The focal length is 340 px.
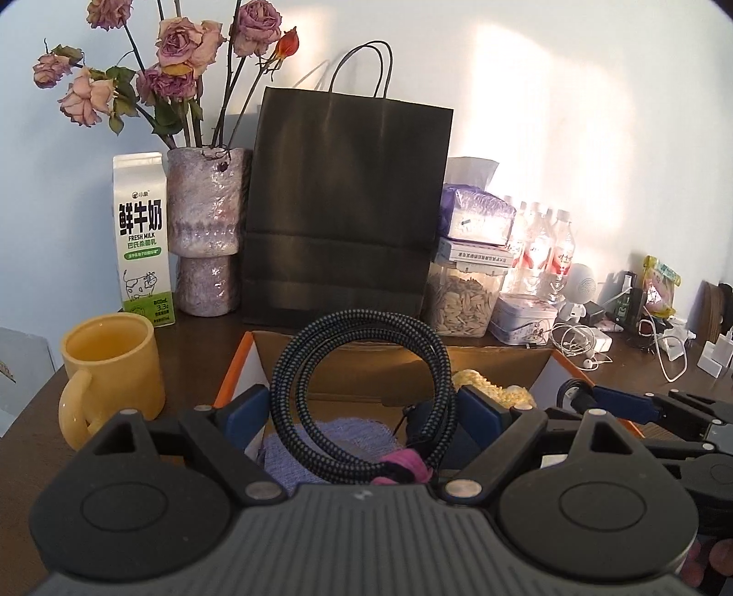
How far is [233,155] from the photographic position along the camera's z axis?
39.1cm

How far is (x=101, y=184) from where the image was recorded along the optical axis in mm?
459

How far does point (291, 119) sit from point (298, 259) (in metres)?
0.190

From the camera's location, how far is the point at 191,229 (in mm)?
402

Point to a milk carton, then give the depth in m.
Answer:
(144,239), 0.362 m

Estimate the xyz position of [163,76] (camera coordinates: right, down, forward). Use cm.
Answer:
(-21.6, -24.7, 25.9)

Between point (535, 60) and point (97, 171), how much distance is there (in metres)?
0.836

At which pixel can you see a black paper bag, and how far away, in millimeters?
[344, 206], 435 millimeters

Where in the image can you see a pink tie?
(403, 463)

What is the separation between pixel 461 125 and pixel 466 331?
0.344 m

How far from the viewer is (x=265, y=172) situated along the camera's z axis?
0.407 meters

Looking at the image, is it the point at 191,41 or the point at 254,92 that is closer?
the point at 191,41

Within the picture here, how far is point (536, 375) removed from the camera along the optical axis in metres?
0.356

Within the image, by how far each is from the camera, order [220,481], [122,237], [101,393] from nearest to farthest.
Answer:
[220,481] → [101,393] → [122,237]

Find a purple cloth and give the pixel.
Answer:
(366, 437)

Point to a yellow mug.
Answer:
[110,376]

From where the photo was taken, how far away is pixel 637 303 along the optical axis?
0.616m

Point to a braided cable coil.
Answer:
(362,390)

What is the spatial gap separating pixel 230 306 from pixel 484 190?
15.69 inches

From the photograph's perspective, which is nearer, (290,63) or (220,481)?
(220,481)

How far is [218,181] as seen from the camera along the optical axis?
39.3cm

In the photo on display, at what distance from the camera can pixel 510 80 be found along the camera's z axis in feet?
1.556

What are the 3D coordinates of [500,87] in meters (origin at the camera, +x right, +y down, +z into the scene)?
(0.242, -0.385, 0.480)
